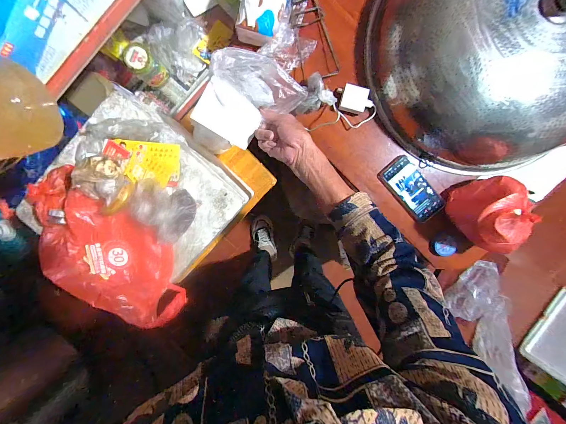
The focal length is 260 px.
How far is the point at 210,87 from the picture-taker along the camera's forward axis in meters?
0.40

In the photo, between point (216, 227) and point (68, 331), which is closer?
point (216, 227)

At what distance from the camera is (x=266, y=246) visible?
1.28 metres

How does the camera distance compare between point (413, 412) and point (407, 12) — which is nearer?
point (413, 412)

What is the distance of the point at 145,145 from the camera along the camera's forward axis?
42.9 cm

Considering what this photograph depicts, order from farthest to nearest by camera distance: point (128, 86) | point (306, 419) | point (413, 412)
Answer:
point (128, 86) → point (413, 412) → point (306, 419)

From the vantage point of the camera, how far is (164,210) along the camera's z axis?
0.42 meters

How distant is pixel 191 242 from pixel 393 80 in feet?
1.78

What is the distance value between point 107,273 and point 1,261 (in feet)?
1.62

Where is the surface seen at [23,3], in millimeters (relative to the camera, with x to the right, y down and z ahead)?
(-304, -245, 310)

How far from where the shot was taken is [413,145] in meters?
0.63

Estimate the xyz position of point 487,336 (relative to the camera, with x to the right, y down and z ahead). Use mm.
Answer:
(1091, 662, 1405)

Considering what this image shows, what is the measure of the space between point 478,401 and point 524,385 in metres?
1.71

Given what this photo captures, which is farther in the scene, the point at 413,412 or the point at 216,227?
the point at 216,227

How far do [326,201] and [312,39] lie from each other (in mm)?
432

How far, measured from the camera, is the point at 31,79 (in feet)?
0.91

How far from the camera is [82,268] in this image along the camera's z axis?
446 millimetres

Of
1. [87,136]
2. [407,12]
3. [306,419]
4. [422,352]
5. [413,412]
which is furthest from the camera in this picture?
[407,12]

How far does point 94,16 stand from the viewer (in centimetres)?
35.2

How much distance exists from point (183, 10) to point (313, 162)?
56.6cm

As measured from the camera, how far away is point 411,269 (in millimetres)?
358

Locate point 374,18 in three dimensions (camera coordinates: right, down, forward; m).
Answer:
(0.207, -0.440, 0.600)

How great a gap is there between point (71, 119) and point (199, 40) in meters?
0.36
